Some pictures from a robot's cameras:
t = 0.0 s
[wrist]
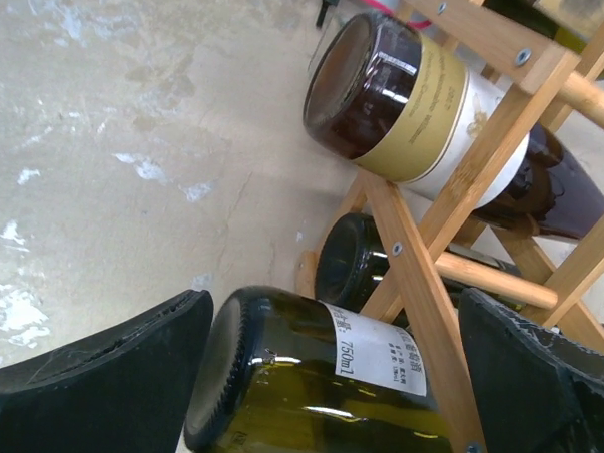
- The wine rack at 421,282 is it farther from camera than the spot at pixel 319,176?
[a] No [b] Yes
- [a]
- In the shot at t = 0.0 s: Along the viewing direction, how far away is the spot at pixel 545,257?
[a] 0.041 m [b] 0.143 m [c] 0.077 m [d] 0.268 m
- [d]
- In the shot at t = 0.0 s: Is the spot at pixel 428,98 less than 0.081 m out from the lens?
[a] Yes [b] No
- [b]
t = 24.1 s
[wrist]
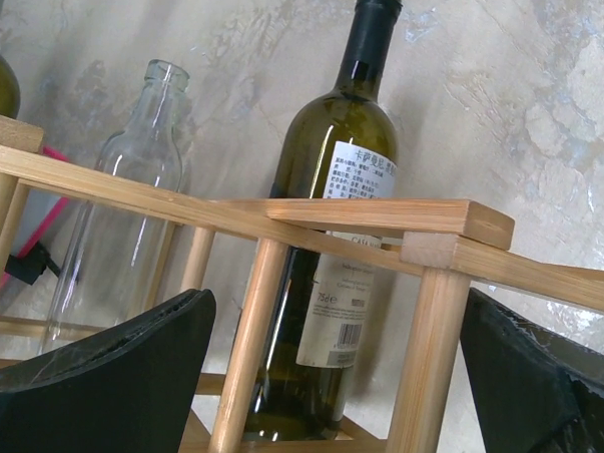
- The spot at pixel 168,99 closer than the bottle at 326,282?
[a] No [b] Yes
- [a]
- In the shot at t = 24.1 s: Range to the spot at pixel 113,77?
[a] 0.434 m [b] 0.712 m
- [a]
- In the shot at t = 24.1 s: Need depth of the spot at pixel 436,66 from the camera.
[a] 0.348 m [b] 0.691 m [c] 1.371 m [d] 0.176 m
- [a]
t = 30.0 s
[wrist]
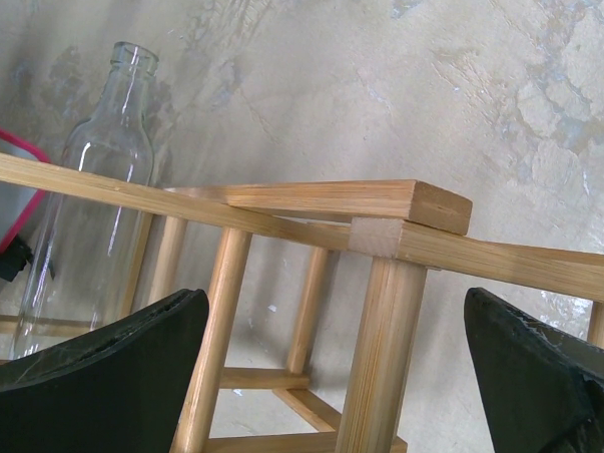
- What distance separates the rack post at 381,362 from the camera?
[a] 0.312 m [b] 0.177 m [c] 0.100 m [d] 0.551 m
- [c]
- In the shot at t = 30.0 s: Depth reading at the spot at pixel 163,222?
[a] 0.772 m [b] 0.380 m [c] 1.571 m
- [b]
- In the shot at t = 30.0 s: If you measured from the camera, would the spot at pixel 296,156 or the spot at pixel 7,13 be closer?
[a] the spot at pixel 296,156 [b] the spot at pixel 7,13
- [a]
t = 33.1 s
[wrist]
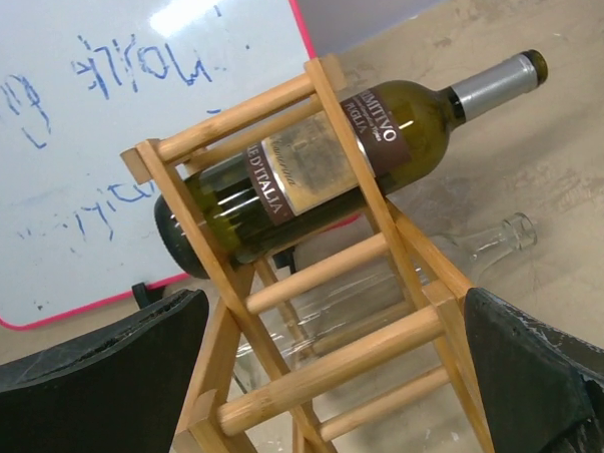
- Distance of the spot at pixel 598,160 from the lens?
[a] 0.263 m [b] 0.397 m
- [b]
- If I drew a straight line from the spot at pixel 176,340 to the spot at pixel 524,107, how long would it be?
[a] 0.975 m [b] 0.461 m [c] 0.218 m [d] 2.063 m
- [b]
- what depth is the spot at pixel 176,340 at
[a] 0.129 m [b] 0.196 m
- [a]
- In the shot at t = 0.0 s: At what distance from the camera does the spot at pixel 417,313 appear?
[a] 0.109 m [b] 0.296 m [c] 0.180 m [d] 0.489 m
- [c]
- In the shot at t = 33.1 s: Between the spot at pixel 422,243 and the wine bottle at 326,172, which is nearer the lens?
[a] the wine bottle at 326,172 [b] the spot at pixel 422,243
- [b]
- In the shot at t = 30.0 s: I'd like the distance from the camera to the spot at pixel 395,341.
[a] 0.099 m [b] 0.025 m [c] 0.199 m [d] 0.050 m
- [a]
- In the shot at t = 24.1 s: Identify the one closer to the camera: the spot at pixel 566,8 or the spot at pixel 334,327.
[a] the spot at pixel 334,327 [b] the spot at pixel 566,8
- [a]
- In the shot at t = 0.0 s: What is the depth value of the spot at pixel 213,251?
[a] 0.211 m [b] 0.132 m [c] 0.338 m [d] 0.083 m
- [c]
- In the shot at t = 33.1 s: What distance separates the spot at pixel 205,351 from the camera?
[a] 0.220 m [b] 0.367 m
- [a]
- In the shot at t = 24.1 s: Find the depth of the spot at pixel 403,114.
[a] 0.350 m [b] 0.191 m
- [a]
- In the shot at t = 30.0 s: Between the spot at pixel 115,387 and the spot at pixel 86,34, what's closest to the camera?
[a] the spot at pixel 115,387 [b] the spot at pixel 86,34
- [a]
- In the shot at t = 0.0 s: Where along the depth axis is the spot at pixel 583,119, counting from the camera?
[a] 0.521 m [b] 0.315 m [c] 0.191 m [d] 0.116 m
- [a]
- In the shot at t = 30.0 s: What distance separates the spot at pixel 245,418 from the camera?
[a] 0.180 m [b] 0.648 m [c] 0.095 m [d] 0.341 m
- [d]
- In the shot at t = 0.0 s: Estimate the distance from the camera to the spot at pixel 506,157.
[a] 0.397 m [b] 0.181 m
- [b]
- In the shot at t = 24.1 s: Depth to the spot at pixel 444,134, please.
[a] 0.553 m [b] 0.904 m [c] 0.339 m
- [c]
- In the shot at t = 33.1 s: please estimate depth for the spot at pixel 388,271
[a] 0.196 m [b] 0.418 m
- [b]
